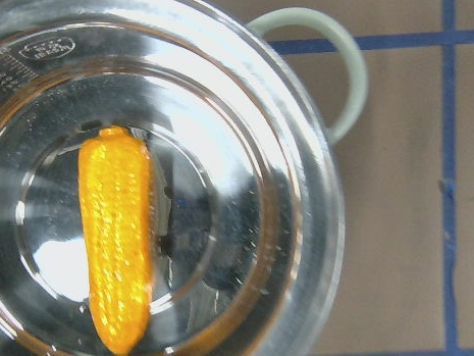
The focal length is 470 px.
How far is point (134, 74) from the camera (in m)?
0.28
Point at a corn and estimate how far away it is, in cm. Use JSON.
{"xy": [114, 159], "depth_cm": 26.9}
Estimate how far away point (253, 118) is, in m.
0.26
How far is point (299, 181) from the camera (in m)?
0.23
